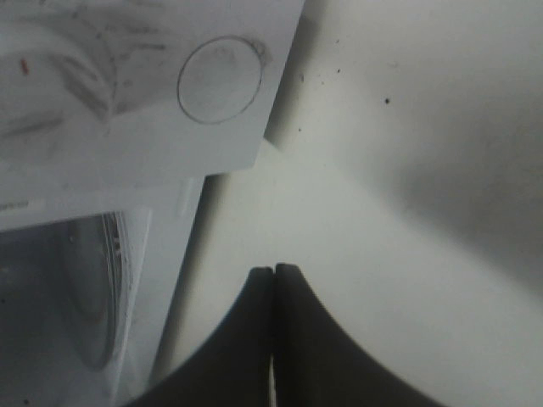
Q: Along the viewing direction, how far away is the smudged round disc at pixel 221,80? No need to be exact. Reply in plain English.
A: Somewhere near 16 centimeters.
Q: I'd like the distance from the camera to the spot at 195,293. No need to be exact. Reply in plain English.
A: Its depth is about 30 centimeters.
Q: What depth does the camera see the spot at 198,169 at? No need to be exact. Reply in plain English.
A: It's about 18 centimeters away.
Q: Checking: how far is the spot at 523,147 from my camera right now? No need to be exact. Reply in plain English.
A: It's roughly 12 centimeters from the lens.
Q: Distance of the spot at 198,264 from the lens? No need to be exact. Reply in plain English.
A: Estimated at 29 centimeters.
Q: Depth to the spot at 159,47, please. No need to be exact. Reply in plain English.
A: It's about 14 centimeters away.
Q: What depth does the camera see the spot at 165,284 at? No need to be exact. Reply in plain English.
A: Maybe 23 centimeters.
